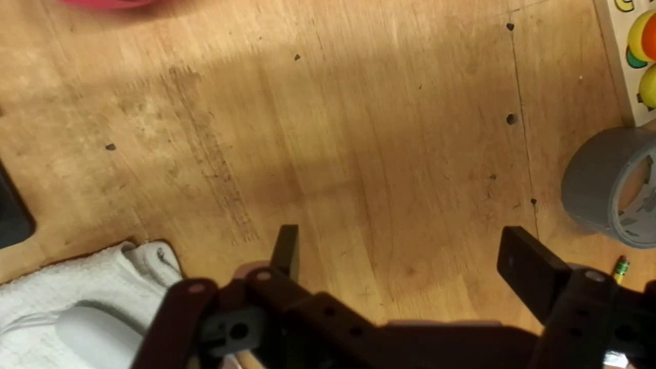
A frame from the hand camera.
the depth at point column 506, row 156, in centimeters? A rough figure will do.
31
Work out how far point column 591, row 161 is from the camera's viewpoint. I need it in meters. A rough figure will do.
0.31
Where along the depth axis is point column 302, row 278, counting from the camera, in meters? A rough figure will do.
0.31
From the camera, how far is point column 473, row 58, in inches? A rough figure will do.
11
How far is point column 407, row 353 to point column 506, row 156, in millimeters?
277
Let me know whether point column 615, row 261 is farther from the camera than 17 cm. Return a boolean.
true
